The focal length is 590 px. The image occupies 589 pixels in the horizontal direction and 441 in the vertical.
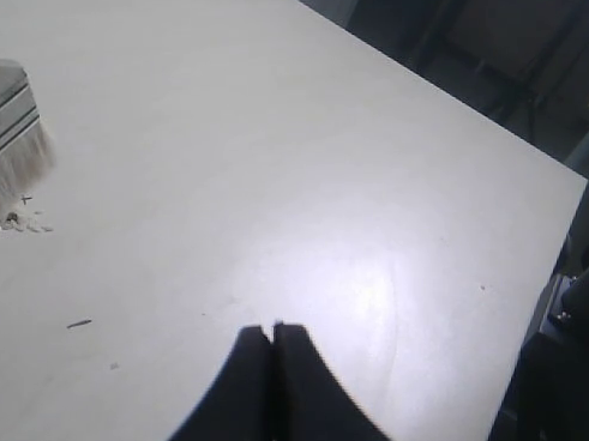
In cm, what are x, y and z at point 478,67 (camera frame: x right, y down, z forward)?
(88.8, -74.3, 292.2)

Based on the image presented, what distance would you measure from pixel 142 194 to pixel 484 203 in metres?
0.392

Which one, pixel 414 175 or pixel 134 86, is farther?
pixel 414 175

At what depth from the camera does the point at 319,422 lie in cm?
8.1

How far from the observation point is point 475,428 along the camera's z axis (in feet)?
1.275

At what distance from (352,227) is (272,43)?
374mm

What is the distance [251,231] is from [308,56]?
0.424 m

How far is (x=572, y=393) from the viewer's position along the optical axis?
468 mm

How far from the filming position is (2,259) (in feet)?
1.097

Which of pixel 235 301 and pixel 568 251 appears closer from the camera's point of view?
pixel 235 301

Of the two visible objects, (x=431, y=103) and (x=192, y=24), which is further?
(x=431, y=103)

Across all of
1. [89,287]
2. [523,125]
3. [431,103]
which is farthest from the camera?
[523,125]

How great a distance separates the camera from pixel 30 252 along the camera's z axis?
13.65 inches

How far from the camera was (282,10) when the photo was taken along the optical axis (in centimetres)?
91.7

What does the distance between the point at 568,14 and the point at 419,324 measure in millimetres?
2692

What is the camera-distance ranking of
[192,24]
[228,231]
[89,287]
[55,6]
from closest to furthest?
[89,287] → [228,231] → [55,6] → [192,24]

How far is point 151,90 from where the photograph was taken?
557 mm

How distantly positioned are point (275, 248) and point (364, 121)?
1.014 feet

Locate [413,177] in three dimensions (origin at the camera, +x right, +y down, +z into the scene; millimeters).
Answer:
(126, -46, 637)

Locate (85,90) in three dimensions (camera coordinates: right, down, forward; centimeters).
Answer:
(-18.2, -11.4, 50.8)

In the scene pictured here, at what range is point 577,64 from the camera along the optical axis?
2730mm

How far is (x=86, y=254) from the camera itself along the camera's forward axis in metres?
0.364

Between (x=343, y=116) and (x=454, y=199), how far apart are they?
158mm
